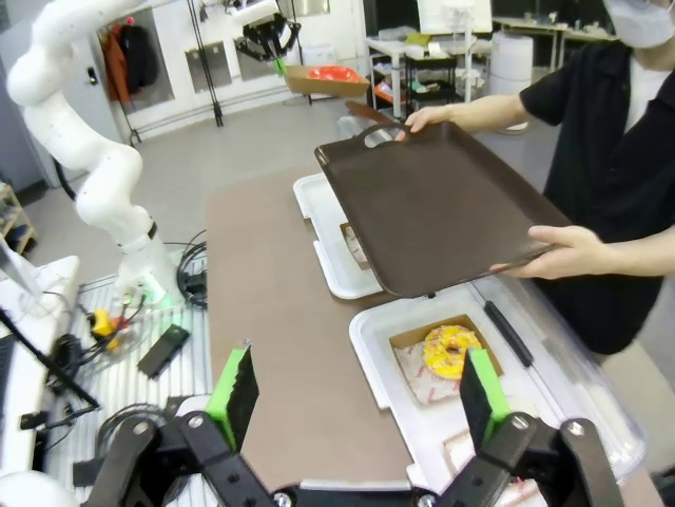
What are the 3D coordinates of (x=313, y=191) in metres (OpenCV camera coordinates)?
(-0.074, -0.176, 0.961)

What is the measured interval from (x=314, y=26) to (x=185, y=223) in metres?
2.766

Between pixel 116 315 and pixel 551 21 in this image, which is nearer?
pixel 116 315

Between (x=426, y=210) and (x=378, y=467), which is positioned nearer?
(x=378, y=467)

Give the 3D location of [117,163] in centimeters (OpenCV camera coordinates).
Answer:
(-51.3, -22.3, 74.9)

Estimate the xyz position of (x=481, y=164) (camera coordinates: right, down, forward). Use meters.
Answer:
(0.245, -0.171, 0.633)

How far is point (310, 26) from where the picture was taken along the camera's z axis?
3711 millimetres

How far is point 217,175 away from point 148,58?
189.6cm

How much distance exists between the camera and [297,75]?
24.48 inches

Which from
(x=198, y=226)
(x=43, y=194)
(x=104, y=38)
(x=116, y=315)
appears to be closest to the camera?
(x=116, y=315)

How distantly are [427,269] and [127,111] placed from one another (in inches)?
174.36

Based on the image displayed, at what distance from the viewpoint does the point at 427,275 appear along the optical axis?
50.4 cm

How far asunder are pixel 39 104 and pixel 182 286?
23.27 inches

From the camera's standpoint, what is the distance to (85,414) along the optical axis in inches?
27.90

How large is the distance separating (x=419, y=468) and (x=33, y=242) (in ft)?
12.279

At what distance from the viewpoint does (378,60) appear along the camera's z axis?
3373 mm

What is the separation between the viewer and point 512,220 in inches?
21.20

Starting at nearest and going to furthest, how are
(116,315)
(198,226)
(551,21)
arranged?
(116,315) < (198,226) < (551,21)

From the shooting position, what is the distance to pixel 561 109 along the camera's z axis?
0.596m

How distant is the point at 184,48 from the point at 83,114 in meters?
1.319

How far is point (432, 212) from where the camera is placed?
58.5cm

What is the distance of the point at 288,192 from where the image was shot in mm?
1013
